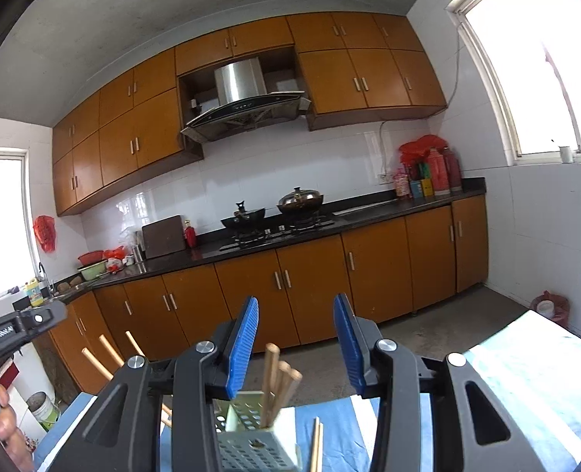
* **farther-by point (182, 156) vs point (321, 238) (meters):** 0.2
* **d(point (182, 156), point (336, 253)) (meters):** 1.3
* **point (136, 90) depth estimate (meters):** 1.4
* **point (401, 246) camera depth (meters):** 1.4
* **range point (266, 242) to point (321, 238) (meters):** 0.3
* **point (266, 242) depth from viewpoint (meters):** 1.4
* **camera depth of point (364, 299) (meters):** 1.4
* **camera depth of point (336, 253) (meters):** 1.4
